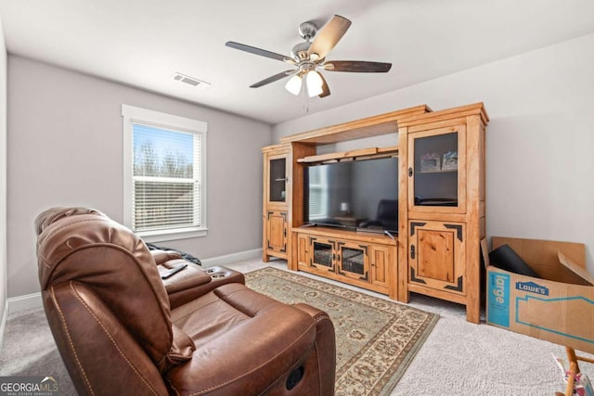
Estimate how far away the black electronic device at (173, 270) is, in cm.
179.2
